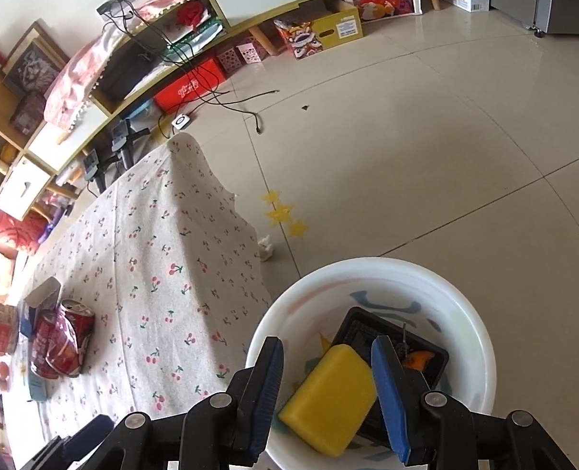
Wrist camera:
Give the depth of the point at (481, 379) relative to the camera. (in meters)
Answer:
0.153 meters
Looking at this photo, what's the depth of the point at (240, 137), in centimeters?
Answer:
82.5 centimeters
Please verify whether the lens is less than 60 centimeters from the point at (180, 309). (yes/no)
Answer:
yes
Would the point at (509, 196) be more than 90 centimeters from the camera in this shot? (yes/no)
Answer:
no
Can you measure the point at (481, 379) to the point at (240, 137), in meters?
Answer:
0.823 meters
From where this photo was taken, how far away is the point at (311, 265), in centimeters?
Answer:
56.5 centimeters
